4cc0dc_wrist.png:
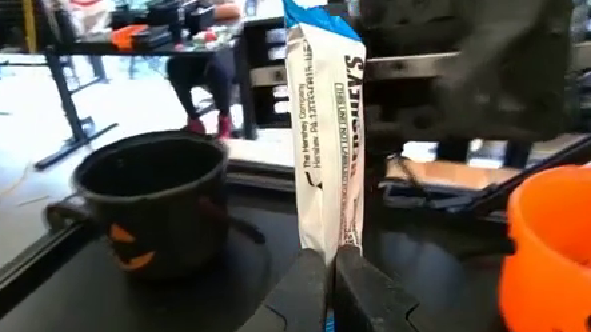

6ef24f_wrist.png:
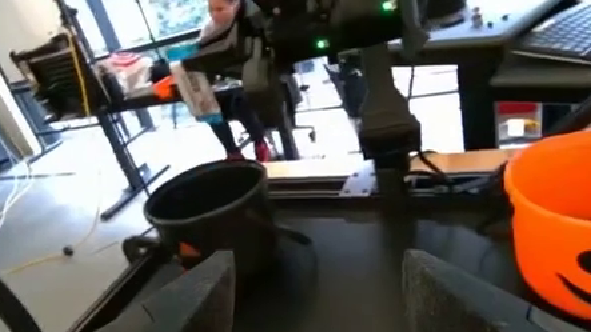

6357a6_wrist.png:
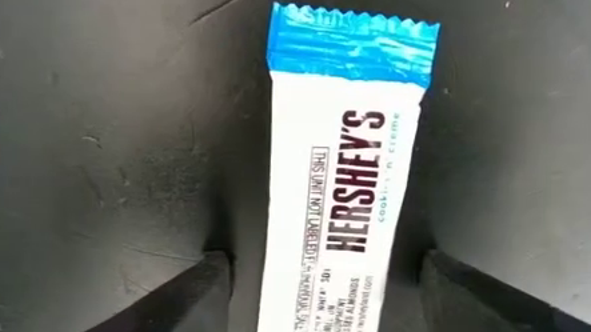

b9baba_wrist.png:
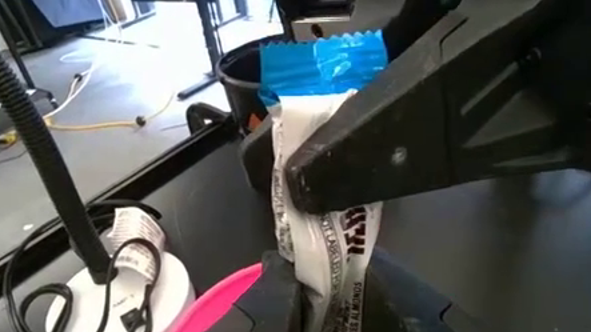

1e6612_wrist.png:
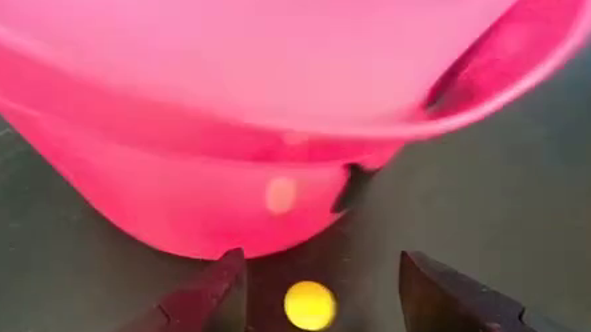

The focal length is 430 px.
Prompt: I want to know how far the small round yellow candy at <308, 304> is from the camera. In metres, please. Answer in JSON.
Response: {"answer_m": 0.125}

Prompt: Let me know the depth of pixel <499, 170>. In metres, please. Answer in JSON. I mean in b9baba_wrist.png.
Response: {"answer_m": 0.105}

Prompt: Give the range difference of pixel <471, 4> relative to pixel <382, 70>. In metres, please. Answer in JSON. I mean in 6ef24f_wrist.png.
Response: {"answer_m": 0.490}

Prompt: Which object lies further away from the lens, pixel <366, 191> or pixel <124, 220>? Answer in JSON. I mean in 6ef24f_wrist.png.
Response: {"answer": "pixel <124, 220>"}

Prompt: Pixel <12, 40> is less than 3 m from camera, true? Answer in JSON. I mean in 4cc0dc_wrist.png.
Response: {"answer": true}

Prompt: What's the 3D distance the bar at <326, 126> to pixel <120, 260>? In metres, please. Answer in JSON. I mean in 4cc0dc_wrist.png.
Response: {"answer_m": 0.440}

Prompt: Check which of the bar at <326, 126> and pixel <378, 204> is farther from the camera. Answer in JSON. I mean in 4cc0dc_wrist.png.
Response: {"answer": "pixel <378, 204>"}

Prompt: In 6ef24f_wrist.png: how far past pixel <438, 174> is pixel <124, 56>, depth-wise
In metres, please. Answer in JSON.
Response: {"answer_m": 1.906}

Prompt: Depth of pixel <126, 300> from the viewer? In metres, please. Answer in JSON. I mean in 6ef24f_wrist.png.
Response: {"answer_m": 0.631}

